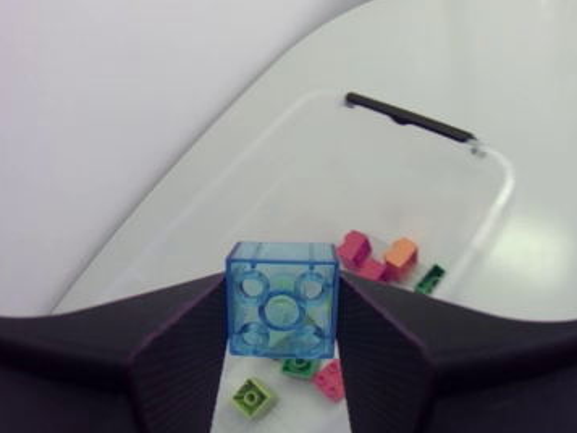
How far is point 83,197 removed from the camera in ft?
1.69

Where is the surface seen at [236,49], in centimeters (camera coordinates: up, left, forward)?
(30.7, 9.5, 62.1)

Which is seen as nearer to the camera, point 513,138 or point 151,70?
point 513,138

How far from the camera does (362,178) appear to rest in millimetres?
329

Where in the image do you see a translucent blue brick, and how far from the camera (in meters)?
(283, 299), 0.099 meters

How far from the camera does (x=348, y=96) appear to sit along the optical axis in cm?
26.8

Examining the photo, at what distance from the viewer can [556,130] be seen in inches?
14.80

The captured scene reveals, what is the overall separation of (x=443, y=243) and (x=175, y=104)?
1.554ft

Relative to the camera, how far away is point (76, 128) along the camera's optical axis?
1.523 ft

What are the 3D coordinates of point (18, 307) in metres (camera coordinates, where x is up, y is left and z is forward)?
(-0.165, 0.446, 0.478)

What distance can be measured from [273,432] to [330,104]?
0.31m

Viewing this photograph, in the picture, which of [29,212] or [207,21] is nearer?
[29,212]

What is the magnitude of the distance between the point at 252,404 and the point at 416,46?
1.956 ft

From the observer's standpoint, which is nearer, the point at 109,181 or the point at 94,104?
the point at 94,104

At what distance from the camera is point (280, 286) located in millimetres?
99

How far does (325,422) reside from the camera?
0.31 meters

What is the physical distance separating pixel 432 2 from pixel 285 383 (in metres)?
0.74

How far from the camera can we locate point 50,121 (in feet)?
1.41
